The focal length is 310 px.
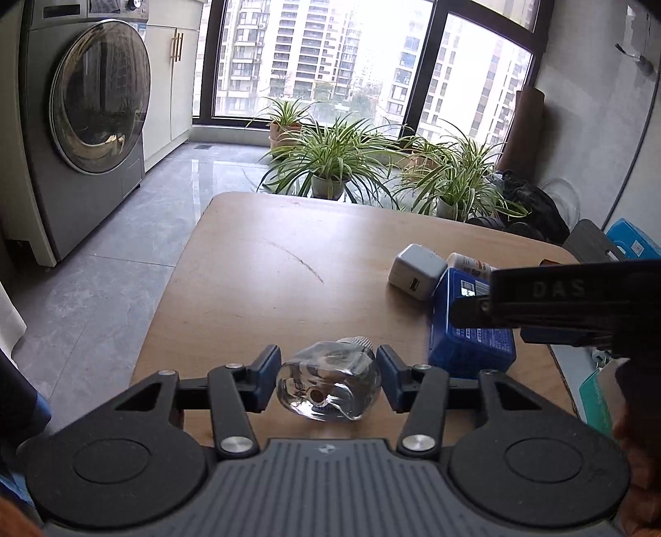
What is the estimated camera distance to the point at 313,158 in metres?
1.03

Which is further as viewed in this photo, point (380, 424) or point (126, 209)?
point (126, 209)

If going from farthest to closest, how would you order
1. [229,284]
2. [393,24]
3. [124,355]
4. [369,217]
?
[393,24] → [124,355] → [369,217] → [229,284]

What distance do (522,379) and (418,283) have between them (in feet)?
0.40

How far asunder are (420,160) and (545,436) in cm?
137.1

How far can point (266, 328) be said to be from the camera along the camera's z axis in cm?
20.9

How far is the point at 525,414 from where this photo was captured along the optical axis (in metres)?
0.06

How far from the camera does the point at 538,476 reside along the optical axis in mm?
41

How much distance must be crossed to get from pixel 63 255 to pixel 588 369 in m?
1.13

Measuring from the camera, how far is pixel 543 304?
0.368 feet

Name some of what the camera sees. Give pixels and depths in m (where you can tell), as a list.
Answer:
- blue plastic box [463, 347]: 0.187 m
- wooden table [269, 269]: 0.257 m
- clear glass bottle [331, 384]
- washing machine [95, 124]: 0.623 m

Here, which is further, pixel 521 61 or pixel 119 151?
pixel 521 61

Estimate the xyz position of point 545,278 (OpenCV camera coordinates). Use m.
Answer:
(0.095, -0.002, 0.112)

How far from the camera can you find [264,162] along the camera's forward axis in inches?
55.32

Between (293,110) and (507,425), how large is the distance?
1.56m

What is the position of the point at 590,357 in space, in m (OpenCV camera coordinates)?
(0.277, 0.080, 0.233)

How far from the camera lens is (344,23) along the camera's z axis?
4.013 feet

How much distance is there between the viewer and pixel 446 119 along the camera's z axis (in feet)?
5.17
